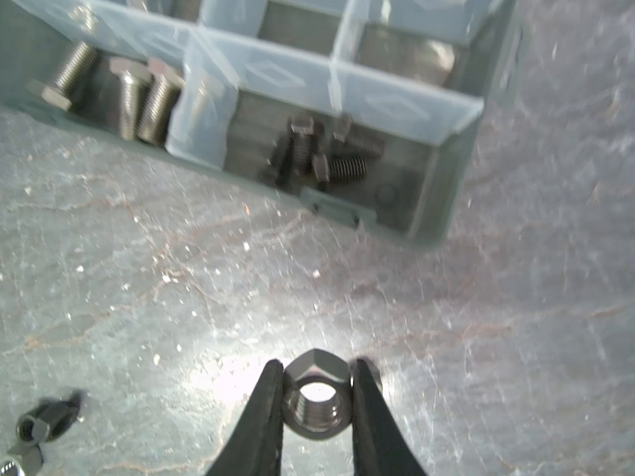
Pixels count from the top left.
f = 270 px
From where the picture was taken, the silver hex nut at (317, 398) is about 7.6 centimeters away.
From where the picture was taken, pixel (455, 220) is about 17.3 centimeters away.
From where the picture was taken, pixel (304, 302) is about 18.5 centimeters away.
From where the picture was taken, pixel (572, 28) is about 16.5 centimeters away.
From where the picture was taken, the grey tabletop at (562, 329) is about 16.5 centimeters away.
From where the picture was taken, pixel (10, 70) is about 17.5 centimeters away.
